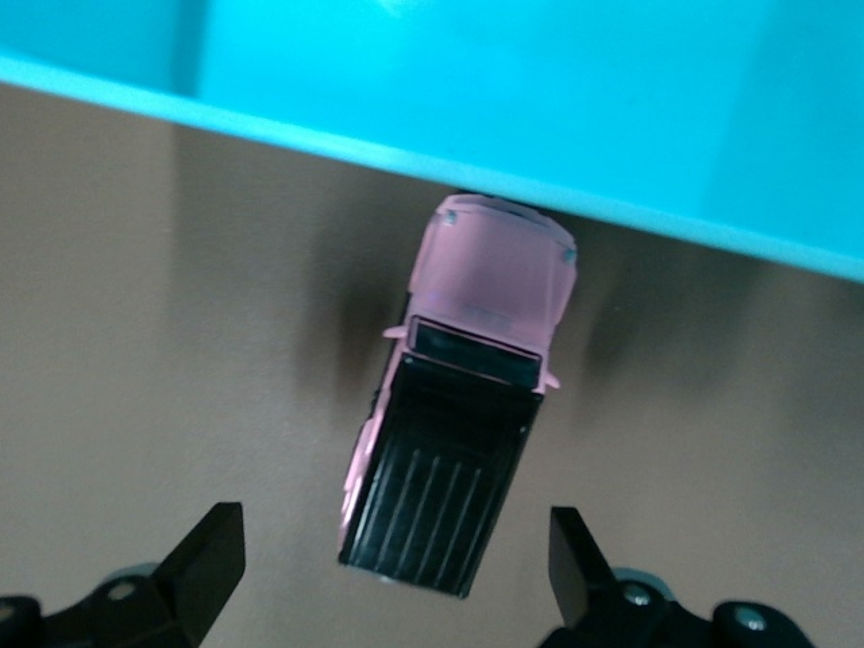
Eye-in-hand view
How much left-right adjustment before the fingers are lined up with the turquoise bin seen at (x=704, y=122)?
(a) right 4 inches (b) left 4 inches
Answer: a
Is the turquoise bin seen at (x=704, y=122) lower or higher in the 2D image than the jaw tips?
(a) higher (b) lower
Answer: a
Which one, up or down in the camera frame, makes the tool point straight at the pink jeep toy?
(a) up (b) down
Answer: a
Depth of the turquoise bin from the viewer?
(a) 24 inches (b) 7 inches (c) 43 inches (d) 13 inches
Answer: b
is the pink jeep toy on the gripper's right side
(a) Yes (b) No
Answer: a
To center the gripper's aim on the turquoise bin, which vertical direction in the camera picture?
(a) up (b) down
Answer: a
